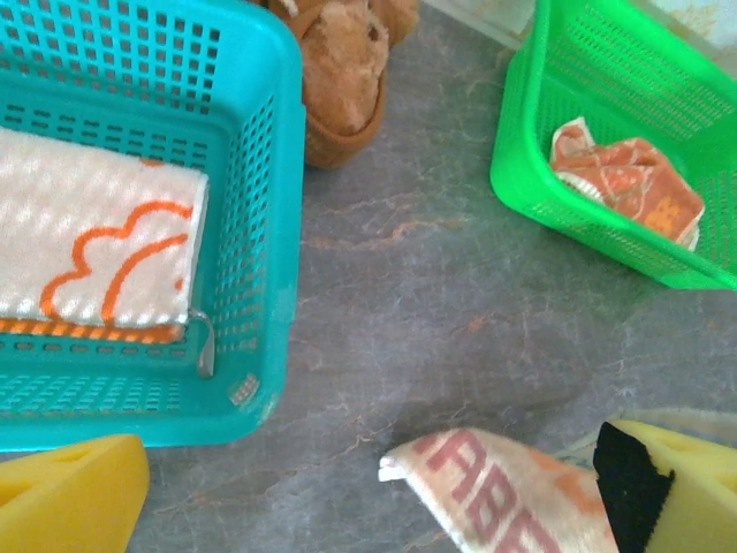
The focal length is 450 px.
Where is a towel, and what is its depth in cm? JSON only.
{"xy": [100, 225], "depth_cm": 29.9}
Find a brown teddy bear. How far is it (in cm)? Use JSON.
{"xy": [347, 37], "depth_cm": 31.1}
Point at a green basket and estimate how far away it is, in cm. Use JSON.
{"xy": [597, 60], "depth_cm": 51.9}
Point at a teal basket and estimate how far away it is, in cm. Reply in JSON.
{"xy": [190, 83], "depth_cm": 32.3}
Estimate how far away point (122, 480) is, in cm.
8.5
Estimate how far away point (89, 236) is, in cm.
29.5
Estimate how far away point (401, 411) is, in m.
0.378
